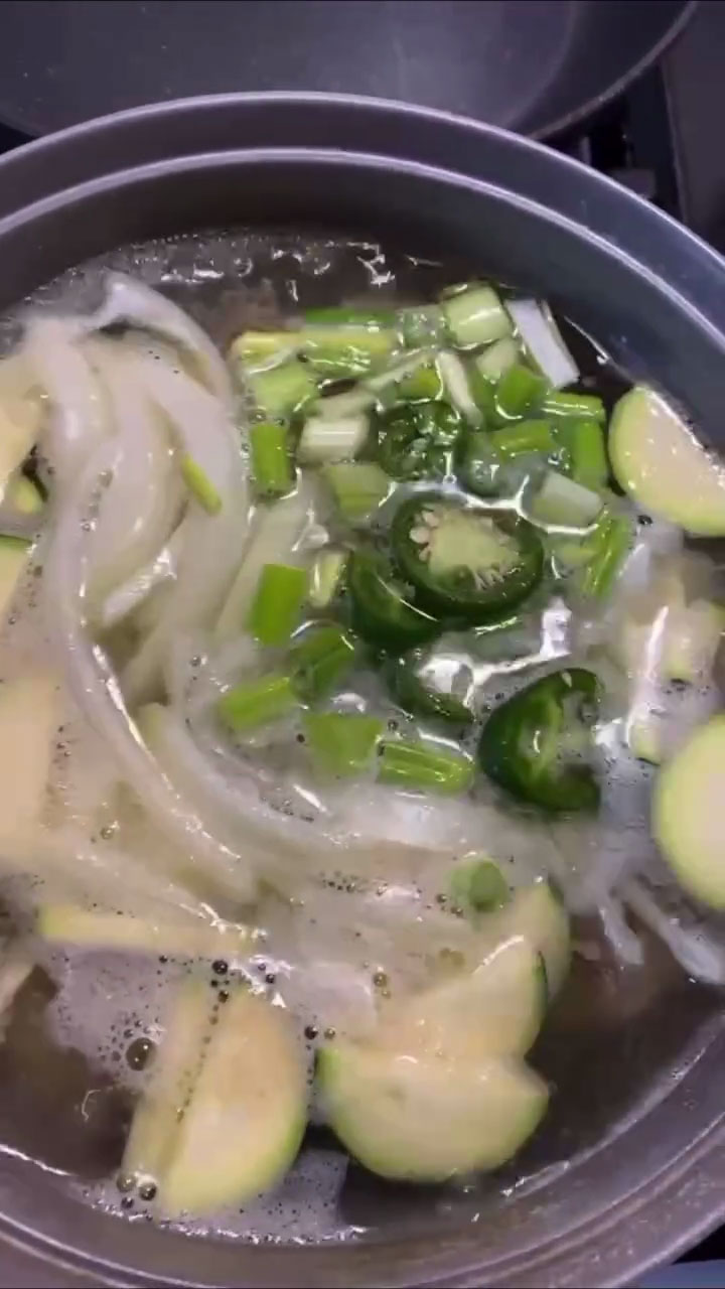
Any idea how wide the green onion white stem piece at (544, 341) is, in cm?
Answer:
I'd say 0.8 cm.
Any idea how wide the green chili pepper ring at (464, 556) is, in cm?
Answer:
I'd say 3.2 cm.
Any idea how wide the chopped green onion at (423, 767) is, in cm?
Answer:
I'd say 1.0 cm.
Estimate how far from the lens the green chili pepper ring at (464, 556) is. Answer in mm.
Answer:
Around 371 mm.
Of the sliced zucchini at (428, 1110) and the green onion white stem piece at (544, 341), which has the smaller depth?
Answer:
That's the sliced zucchini.
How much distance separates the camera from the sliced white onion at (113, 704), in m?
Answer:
Roughly 0.362 m from the viewpoint.
